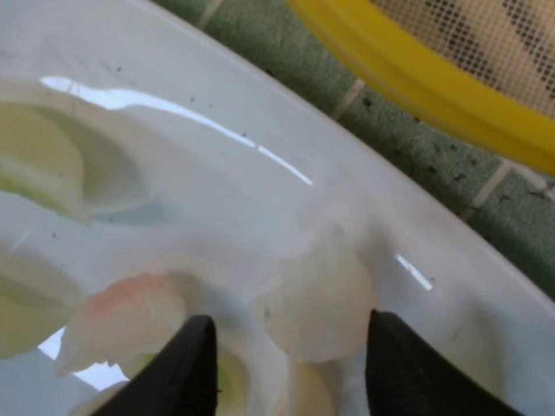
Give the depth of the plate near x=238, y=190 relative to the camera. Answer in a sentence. In camera coordinates, the plate near x=238, y=190 has a depth of 16.0 cm.
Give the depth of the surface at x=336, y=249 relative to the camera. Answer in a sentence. In camera coordinates, the surface at x=336, y=249 has a depth of 15.6 cm.
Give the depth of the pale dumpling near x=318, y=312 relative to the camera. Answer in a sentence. In camera coordinates, the pale dumpling near x=318, y=312 has a depth of 16.1 cm.
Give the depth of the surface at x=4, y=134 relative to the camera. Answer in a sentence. In camera coordinates, the surface at x=4, y=134 has a depth of 16.1 cm.
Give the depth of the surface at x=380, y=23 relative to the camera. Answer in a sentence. In camera coordinates, the surface at x=380, y=23 has a depth of 8.6 cm.
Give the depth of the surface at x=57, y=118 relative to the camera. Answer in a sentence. In camera coordinates, the surface at x=57, y=118 has a depth of 16.6 cm.
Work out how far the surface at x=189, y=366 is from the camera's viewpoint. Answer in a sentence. In this image, the depth of the surface at x=189, y=366 is roughly 9.1 cm.
